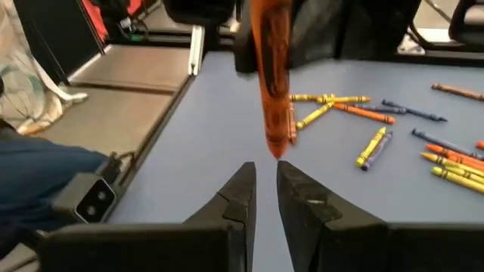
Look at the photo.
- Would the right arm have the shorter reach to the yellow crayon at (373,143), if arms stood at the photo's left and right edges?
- yes
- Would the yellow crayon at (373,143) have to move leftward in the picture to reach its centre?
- yes
